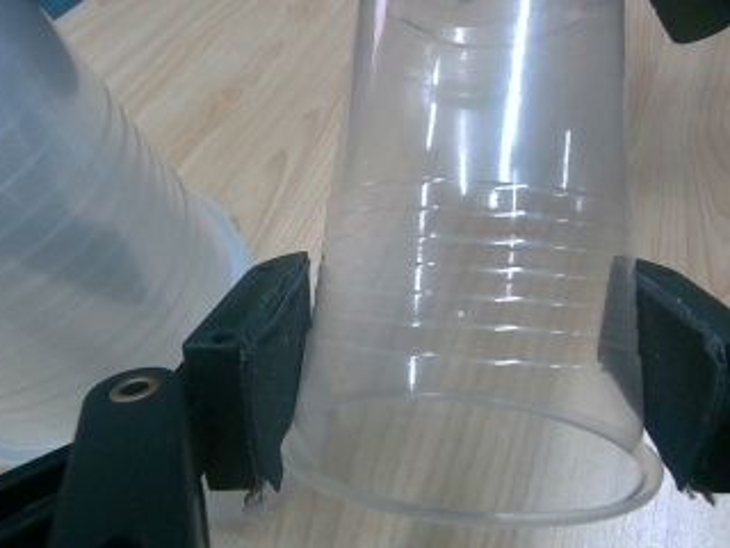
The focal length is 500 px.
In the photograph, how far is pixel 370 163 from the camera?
0.307 ft

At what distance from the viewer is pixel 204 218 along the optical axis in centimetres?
11.4

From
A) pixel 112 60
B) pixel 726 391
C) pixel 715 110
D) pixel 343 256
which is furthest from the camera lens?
pixel 112 60

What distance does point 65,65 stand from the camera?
80 mm

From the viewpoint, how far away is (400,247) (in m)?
0.09

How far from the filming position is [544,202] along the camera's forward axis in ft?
0.28

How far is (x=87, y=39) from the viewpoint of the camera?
38.1 cm

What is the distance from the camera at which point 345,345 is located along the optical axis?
0.298 feet

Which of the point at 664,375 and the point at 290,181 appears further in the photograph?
the point at 290,181

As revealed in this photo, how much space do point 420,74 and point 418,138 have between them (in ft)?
0.04

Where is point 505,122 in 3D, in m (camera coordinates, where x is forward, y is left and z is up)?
(0.086, -0.025, 0.027)

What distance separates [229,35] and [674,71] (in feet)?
0.96

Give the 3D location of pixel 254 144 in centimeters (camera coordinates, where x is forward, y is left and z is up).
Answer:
(28.6, 6.1, 7.3)

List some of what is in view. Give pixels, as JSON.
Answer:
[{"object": "clear plastic cup", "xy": [477, 284]}]

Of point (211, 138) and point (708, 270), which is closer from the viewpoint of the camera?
point (708, 270)

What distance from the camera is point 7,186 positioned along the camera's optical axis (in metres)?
0.07

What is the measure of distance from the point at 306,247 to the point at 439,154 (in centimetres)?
15.5

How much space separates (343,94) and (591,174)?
239 mm
